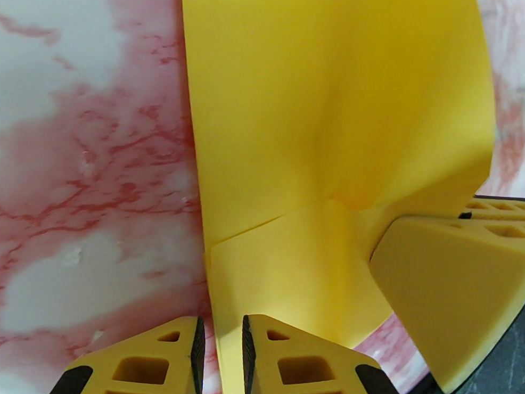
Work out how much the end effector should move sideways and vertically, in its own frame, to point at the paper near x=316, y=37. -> Right by 3.0 centimetres, up by 7.0 centimetres.
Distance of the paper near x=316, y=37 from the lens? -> 8.3 centimetres.
